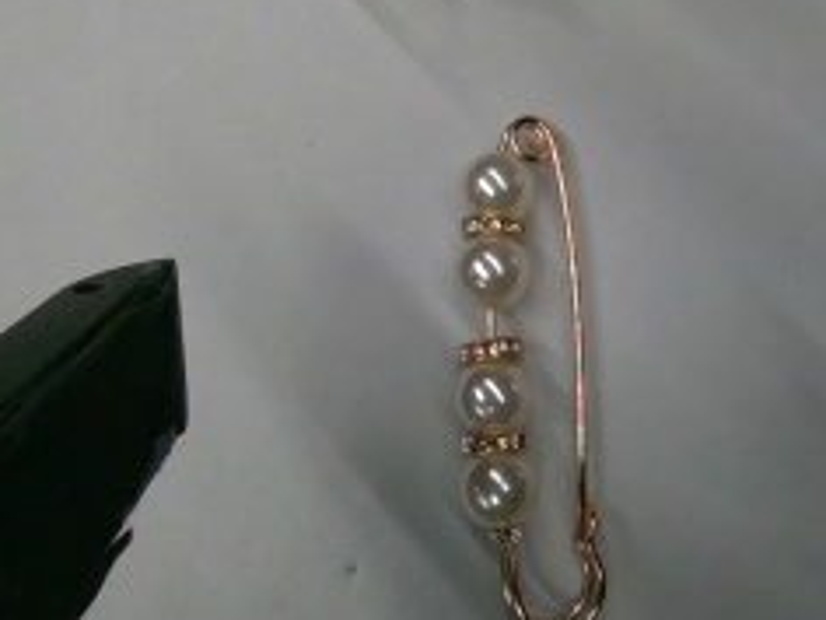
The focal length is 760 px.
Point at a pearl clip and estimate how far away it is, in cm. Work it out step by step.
Position in the image: (498, 180)
Edge pixels: (458, 385), (587, 375)
Size in the image = √((587 − 458)² + (385 − 375)²) = 129 px
Actual size ≈ 2.0 cm
Depth = focal length × actual size / size in the image = 760 × 2.0 / 129 = 11.8 cm
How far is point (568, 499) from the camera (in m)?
0.11
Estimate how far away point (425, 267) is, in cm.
12.2
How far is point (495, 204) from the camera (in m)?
0.12
